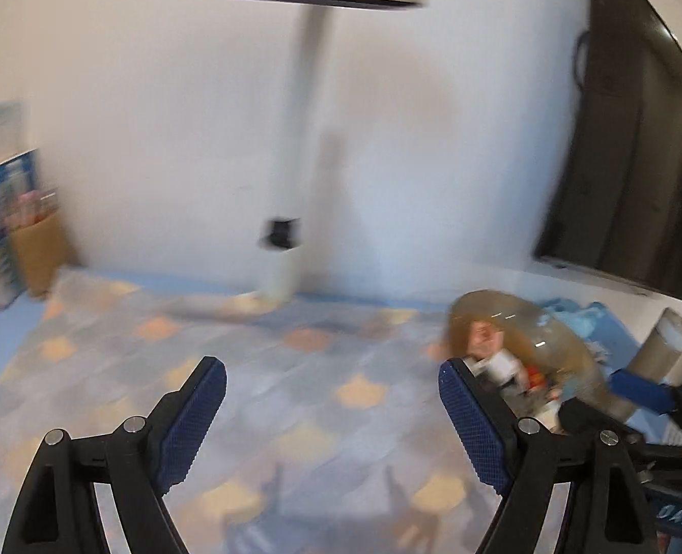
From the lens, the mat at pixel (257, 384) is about 300 millimeters away.
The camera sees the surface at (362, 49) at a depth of 301 millimeters.
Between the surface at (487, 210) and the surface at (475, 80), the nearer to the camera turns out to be the surface at (475, 80).
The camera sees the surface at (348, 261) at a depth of 456 millimeters.
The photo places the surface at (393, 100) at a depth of 341 millimeters.
